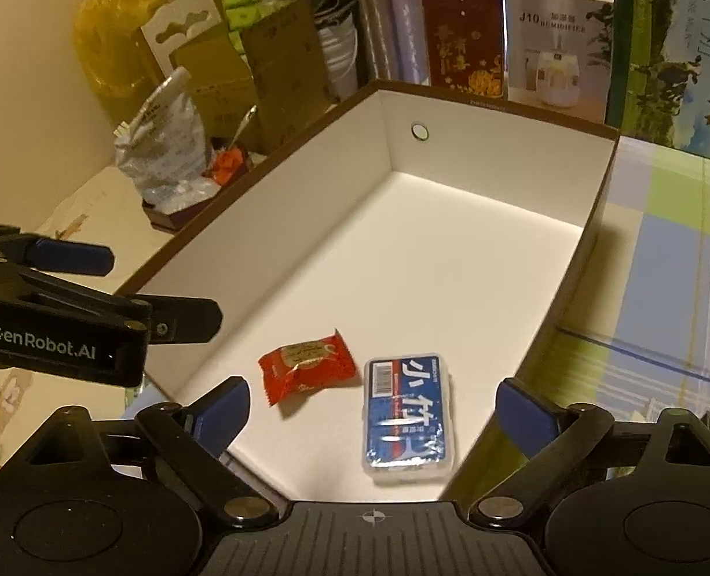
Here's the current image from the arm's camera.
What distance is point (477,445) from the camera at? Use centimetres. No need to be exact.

16

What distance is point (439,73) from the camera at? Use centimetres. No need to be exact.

53

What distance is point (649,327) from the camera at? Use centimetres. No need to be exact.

30

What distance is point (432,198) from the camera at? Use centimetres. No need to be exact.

44

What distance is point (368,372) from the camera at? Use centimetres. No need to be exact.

29

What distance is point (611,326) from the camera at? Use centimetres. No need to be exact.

31

